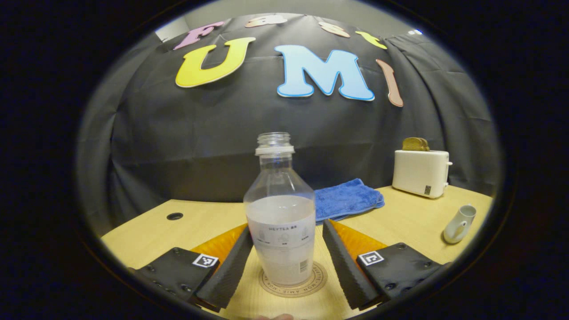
Which is further off, the spot at x=325, y=141 or the spot at x=222, y=213? the spot at x=325, y=141
How far does the spot at x=311, y=125 lie from the point of view of this shot? approximately 434 mm
What is the distance between the camera and the spot at x=308, y=77? approximately 414 mm
Please compare the spot at x=204, y=233 and the spot at x=239, y=70 and say which is nearer to the camera. the spot at x=204, y=233
depth from camera for the spot at x=349, y=95 approximately 430 mm
